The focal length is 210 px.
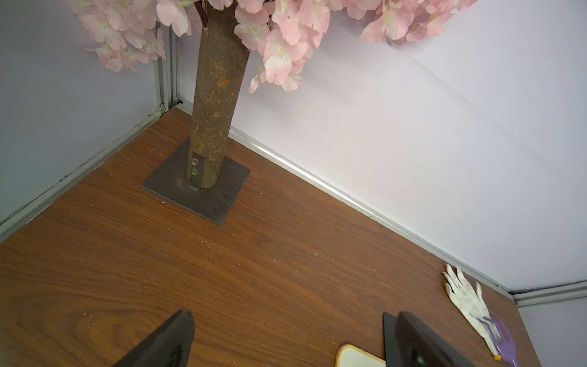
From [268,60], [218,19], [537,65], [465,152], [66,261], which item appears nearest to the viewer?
[268,60]

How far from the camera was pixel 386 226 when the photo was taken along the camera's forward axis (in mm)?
577

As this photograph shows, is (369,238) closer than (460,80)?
No

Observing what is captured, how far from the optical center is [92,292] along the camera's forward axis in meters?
0.252

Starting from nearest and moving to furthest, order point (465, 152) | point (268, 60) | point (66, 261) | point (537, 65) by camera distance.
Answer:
point (268, 60)
point (66, 261)
point (537, 65)
point (465, 152)

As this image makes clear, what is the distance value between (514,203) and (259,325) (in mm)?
608

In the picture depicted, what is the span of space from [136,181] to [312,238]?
336mm

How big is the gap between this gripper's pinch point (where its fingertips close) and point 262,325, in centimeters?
25.5

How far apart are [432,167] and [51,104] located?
26.39 inches

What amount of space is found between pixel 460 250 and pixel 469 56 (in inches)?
20.04

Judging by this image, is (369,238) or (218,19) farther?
(369,238)

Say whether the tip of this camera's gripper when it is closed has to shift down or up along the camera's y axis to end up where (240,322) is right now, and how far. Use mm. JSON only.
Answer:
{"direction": "down", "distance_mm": 120}

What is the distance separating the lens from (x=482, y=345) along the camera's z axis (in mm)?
476

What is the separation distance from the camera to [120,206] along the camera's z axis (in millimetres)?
316

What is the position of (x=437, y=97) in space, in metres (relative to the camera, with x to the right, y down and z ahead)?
(0.258, -0.168, 0.367)

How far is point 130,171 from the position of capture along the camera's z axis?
350 millimetres

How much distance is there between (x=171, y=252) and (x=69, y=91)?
0.851ft

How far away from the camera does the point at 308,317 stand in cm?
34.4

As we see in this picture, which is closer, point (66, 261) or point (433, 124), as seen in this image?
point (66, 261)

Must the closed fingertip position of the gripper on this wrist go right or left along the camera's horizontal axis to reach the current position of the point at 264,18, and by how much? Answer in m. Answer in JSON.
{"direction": "left", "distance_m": 0.025}

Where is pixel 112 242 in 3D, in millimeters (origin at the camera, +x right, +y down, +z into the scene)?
(-255, 60, 287)

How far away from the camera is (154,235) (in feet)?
1.028

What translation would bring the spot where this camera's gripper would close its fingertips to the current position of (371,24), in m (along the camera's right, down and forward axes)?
(0.067, -0.189, 0.082)

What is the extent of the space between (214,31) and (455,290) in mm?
707

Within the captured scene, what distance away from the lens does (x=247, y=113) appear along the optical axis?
48.0cm

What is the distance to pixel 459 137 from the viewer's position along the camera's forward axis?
40.4 cm

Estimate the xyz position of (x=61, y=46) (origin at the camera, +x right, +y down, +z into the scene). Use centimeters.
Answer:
(-29.6, -18.1, 26.3)
